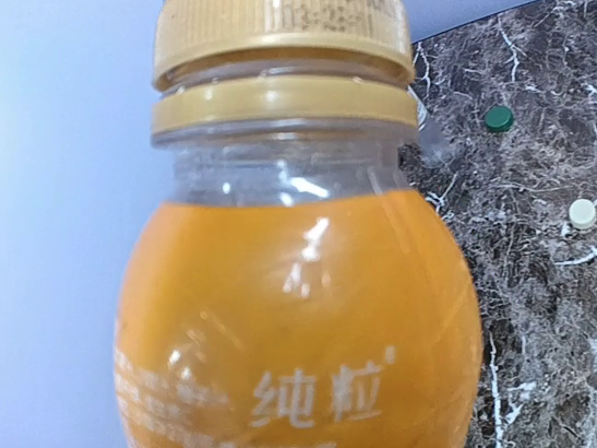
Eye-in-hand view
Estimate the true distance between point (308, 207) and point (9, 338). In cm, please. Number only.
59.1
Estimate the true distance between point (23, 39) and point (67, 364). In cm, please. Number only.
54.1
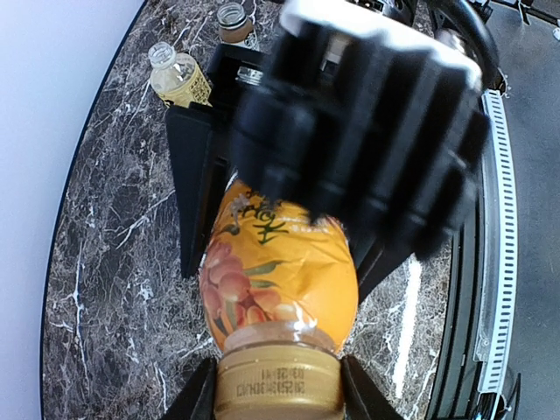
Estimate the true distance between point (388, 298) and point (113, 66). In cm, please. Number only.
73.3
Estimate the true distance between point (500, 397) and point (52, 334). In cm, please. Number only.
80.9
